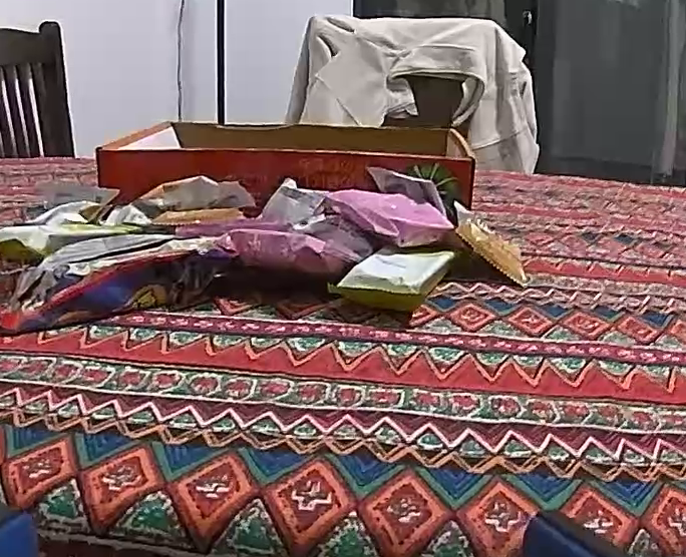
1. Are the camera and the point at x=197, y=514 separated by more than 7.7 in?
Yes
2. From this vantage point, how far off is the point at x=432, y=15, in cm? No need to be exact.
Its depth is about 233 cm.
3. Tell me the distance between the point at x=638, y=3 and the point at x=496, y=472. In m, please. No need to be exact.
Estimated: 2.66 m.
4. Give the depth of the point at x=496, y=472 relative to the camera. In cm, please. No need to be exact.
The camera is 29 cm from the point at x=496, y=472.
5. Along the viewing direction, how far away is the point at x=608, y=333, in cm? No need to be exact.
43 cm from the camera.
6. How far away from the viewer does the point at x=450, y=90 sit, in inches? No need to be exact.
That's 62 in.
